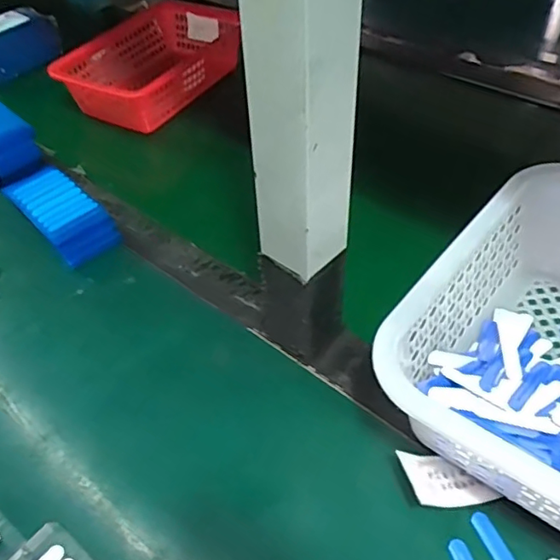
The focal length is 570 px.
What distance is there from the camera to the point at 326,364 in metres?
0.417

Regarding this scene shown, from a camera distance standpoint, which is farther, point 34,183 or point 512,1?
point 512,1

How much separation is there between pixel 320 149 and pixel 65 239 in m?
0.300

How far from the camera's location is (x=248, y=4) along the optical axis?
0.262 meters

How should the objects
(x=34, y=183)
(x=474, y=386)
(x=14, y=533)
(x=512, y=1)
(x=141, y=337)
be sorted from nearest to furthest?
(x=14, y=533), (x=474, y=386), (x=141, y=337), (x=34, y=183), (x=512, y=1)

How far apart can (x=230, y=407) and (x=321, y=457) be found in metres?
0.078

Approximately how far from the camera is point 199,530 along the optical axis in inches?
13.68

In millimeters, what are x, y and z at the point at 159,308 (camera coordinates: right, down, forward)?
(-100, 24, 469)

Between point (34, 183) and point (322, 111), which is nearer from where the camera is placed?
point (322, 111)

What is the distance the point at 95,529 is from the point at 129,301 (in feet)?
0.626

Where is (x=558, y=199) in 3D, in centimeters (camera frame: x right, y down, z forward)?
(21.0, -6.0, 44.4)

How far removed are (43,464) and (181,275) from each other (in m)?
0.191

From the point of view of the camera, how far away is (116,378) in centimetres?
42.9

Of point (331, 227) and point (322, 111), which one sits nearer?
point (322, 111)

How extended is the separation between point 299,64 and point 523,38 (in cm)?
134.2

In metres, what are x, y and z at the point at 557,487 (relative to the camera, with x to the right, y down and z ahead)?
(0.160, 0.121, 0.333)

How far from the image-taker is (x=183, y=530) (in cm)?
34.7

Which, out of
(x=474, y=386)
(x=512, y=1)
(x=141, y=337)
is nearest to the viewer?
(x=474, y=386)

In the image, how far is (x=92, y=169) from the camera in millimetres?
657

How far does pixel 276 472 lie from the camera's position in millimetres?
376

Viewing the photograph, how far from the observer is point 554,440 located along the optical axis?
36.1cm

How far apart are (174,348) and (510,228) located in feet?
0.891

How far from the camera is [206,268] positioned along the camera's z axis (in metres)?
0.502
